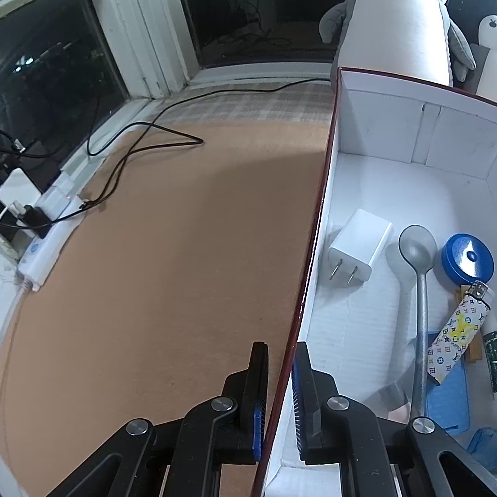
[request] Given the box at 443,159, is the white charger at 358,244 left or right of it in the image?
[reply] left
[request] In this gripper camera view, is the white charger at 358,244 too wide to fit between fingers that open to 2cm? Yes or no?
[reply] yes
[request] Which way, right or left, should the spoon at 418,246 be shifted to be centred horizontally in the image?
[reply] left
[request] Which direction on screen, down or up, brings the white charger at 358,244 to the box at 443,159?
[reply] up
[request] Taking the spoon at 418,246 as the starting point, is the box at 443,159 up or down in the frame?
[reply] up
